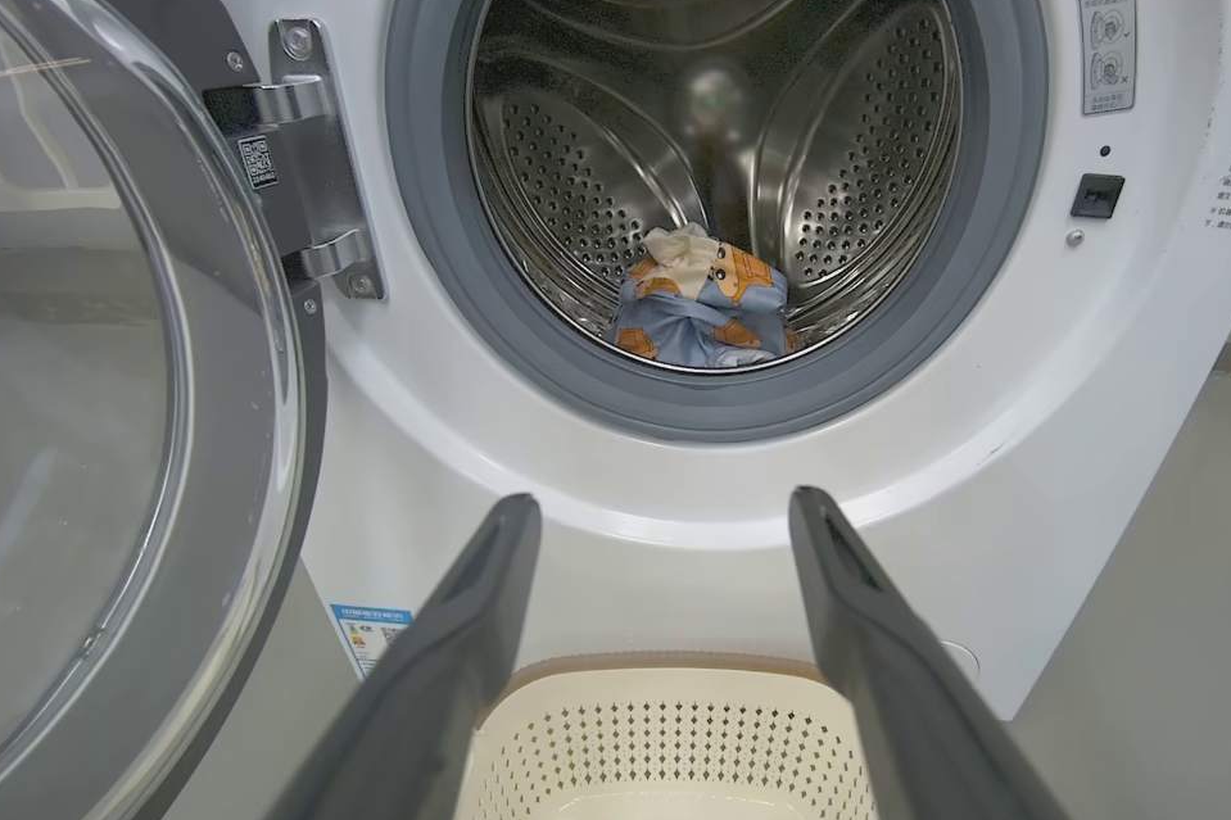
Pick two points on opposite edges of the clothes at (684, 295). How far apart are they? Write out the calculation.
True size ≈ 12.6 cm
Opposite edges: (623, 282), (785, 317)
Size in pixels = √((785 − 623)² + (317 − 282)²) = 166 px
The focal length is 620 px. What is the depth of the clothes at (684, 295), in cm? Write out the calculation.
Depth = focal length × true size / size in pixels = 620 × 12.6 / 166 = 47.1 cm
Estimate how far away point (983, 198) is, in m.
0.30
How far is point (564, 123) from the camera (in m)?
0.58
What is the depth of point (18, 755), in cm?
18.8
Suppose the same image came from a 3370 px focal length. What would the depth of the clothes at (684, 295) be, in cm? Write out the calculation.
Depth = focal length × true size / size in pixels = 3370 × 12.6 / 166 = 255.8 cm
